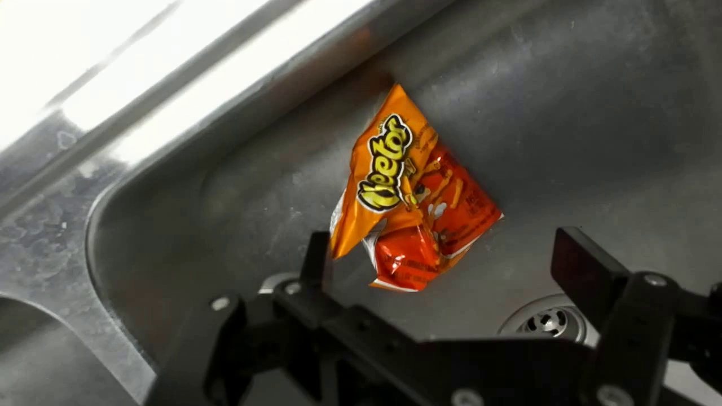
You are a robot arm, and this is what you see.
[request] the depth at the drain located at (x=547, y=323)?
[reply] 33.4 centimetres
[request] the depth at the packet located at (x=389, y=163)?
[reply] 24.6 centimetres
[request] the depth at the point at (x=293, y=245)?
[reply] 31.8 centimetres
